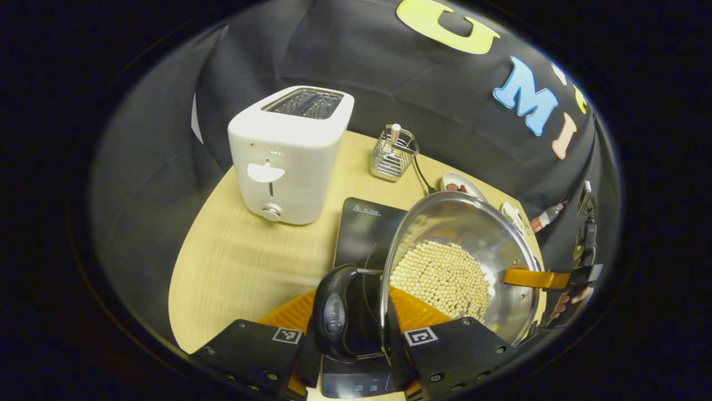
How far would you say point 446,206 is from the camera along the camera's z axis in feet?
0.699

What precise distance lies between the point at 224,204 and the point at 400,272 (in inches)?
11.12

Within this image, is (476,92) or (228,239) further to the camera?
(476,92)

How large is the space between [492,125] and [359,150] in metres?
0.489

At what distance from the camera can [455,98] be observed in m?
0.372

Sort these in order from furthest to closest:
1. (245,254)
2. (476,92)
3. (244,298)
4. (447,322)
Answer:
(476,92) > (245,254) > (244,298) > (447,322)

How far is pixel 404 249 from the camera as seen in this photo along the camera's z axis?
20.6 cm

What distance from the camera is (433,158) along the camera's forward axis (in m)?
0.581

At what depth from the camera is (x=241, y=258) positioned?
0.637 feet

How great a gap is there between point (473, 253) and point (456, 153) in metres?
0.463

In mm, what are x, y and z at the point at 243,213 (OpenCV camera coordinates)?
(-172, 18, 236)

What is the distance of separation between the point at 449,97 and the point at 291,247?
1.888 feet

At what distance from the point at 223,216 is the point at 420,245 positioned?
11.56 inches

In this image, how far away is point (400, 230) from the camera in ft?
0.475

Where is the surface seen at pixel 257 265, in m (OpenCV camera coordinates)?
(-0.130, 0.094, 0.197)

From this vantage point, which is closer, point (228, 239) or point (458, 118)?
point (228, 239)

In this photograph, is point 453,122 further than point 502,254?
Yes

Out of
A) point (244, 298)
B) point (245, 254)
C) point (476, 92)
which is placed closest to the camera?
point (244, 298)

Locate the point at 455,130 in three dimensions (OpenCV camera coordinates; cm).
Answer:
(33.0, -27.3, 47.0)

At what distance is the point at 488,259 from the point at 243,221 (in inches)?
16.11

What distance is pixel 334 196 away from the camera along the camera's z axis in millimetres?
315

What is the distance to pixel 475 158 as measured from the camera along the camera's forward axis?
55.4 centimetres

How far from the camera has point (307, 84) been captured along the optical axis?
1.220ft
